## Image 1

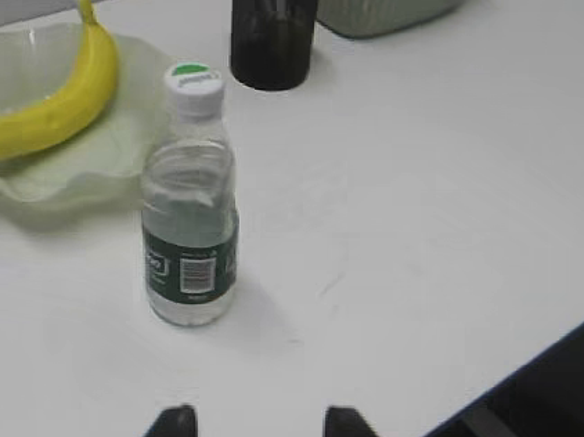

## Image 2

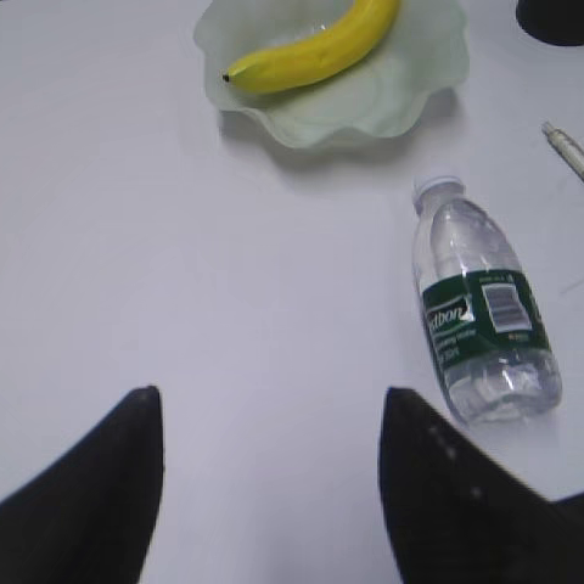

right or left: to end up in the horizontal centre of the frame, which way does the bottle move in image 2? left
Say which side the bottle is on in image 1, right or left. left
